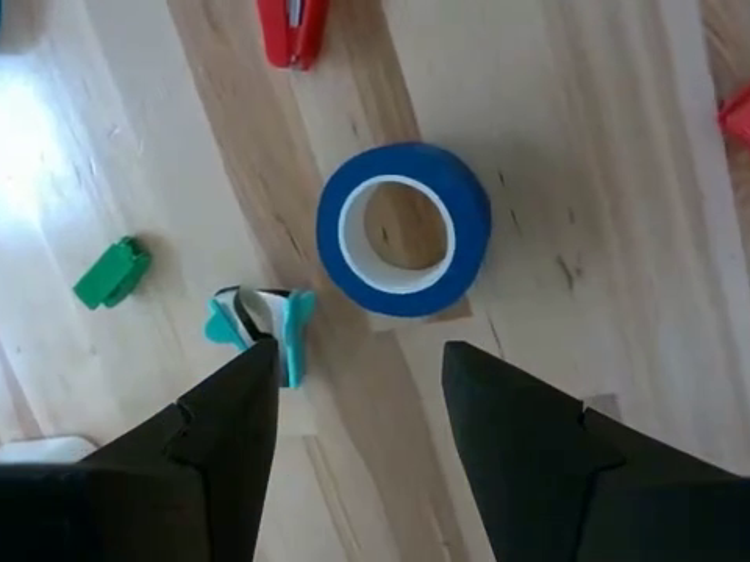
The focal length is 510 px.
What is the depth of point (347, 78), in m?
0.195
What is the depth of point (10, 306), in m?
0.326
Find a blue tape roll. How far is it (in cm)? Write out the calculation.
Pixel: (410, 294)
Edges: (317, 229), (489, 229)
Span in the image = 489 - 317 = 172 px
True span ≈ 6.2 cm
Depth = focal length * true span / span in the image = 510 * 6.2 / 172 = 18.4 cm
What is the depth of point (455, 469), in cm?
22.7
